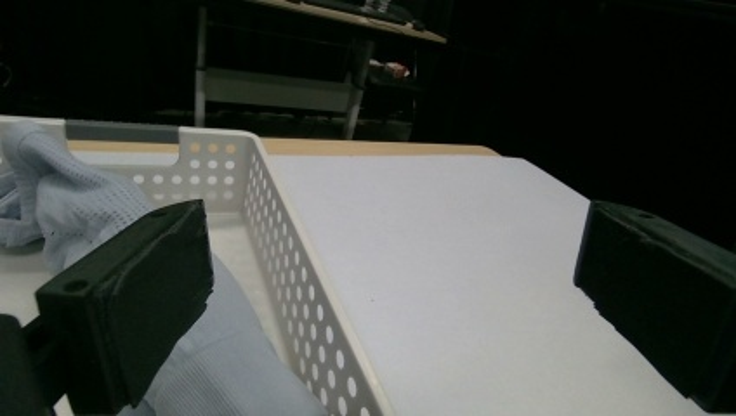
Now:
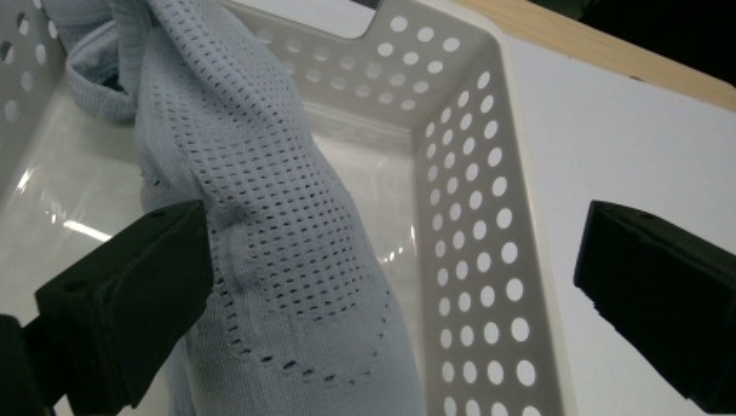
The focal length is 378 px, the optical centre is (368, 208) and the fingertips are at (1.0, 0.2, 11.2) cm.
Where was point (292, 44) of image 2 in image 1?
[137, 178]
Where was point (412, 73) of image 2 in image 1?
[218, 173]
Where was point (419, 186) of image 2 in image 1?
[252, 241]
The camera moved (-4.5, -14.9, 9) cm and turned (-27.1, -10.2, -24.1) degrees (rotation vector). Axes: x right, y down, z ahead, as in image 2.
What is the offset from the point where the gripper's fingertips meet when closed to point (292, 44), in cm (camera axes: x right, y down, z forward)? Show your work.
In image 1: (137, 178)
Lens distortion: small
With the camera's turn undone = (137, 178) rotated by (27.1, 10.2, 24.1) degrees = (256, -106)
Shift in y = -106 − 44 = -150 px
Pixels from centre = -106 − 208 = -314 px
Depth = (focal length × move down − pixels from centre × move ahead) ÷ shift = (378 × (-14.9) − (-314) × 9) ÷ (-150) = (-5632.2 − (-2826)) ÷ (-150) = -2806.2 ÷ (-150) = 18.7 cm
Right of the camera = (x − centre x) × depth ÷ focal length = (292 − 368) × 18.7 ÷ 378 = -3.8 cm
Down from the camera = (y − centre y) × depth ÷ focal length = (44 − 208) × 18.7 ÷ 378 = -8.1 cm
Offset = (right, down, depth) − fingertips = (-3.8, -8.1, 18.7) − (1.0, 0.2, 11.2) = (-4.8, -8.3, 7.5) cm
Is that point where the fingertips would close? no
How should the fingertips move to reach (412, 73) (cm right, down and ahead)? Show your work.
In image 1: (218, 173)
Lens distortion: small
With the camera's turn undone = (218, 173) rotated by (27.1, 10.2, 24.1) degrees = (340, -77)
Shift in y = -77 − 73 = -150 px
Pixels from centre = -77 − 208 = -285 px
Depth = (focal length × move down − pixels from centre × move ahead) ÷ shift = (378 × (-14.9) − (-285) × 9) ÷ (-150) = (-5632.2 − (-2565)) ÷ (-150) = -3067.2 ÷ (-150) = 20.4 cm
Right of the camera = (x − centre x) × depth ÷ focal length = (412 − 368) × 20.4 ÷ 378 = 2.4 cm
Down from the camera = (y − centre y) × depth ÷ focal length = (73 − 208) × 20.4 ÷ 378 = -7.3 cm
Offset = (right, down, depth) − fingertips = (2.4, -7.3, 20.4) − (1.0, 0.2, 11.2) = (1.4, -7.5, 9.2) cm
Is that point where the fingertips would close? no
